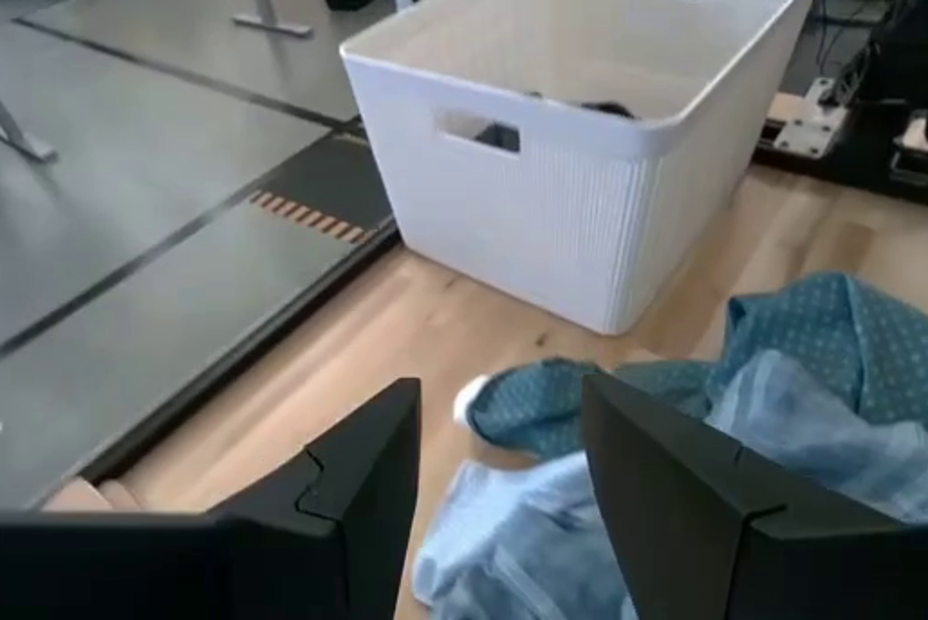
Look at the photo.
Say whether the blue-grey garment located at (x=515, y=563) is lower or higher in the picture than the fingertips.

The blue-grey garment located at (x=515, y=563) is lower in the picture.

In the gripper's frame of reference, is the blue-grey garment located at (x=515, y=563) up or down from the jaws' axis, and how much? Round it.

Move the gripper 0.19 meters down.

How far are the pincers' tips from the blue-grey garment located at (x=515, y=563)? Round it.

About 0.25 meters straight-line.

